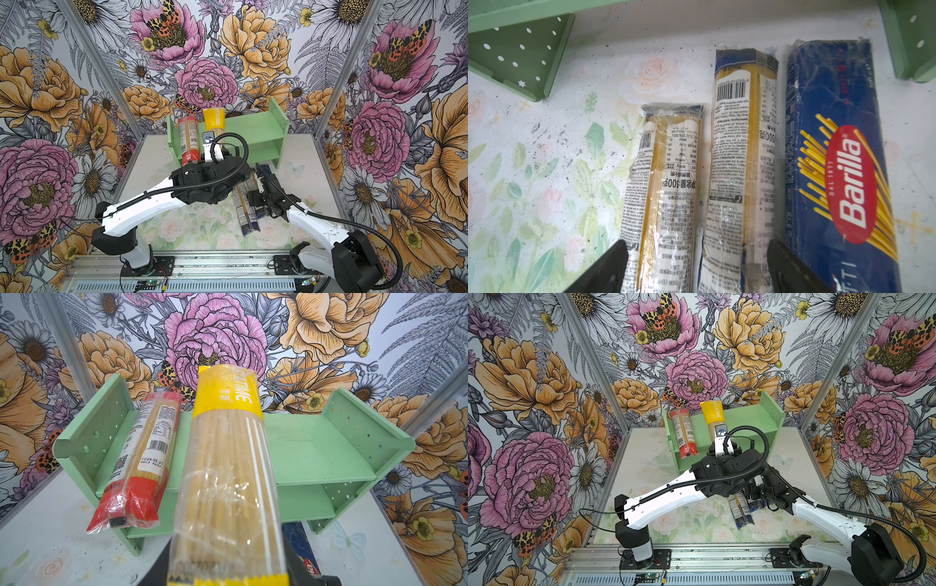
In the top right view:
1. How far to the left or right of where the gripper is pointing is the dark blue Barilla box at 843,165?
(A) right by 11.5 cm (B) left by 11.5 cm
A
2. From the wrist camera's point of view, how high or low is the dark blue Barilla box at 843,165 relative to the gripper's aim?
(A) up by 2.3 cm (B) down by 2.3 cm
A
3. What's the along-axis gap between the gripper tips and the dark blue Barilla box at 843,165?
(A) 2.4 cm (B) 4.9 cm
B
